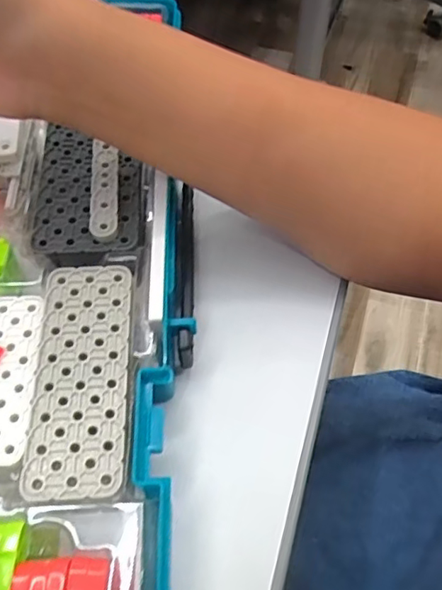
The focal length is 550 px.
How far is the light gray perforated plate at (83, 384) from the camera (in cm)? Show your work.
Endpoints: (83, 267), (70, 502)
Actual span: about 9.8 cm
Span in the image = sqrt((83 - 70)^2 + (502 - 267)^2) = 235 px
Depth = focal length * actual span / span in the image = 550 * 9.8 / 235 = 22.9 cm
